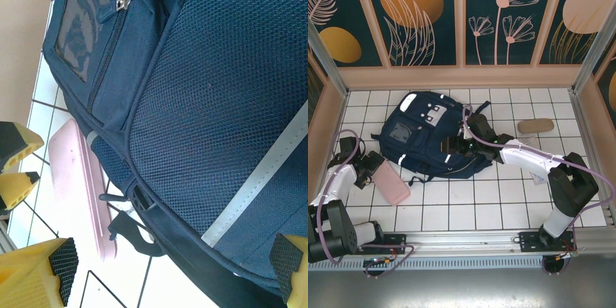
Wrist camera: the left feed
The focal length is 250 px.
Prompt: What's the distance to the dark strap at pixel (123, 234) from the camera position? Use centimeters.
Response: About 28.8 cm

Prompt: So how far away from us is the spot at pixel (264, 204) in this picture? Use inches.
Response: About 5.2 in

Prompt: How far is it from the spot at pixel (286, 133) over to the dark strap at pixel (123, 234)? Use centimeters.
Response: About 22.0 cm

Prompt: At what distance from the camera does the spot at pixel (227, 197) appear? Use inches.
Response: About 5.8 in

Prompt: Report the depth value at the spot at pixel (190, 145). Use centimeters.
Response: About 15.9 cm

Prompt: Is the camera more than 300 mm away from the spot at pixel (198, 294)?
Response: No

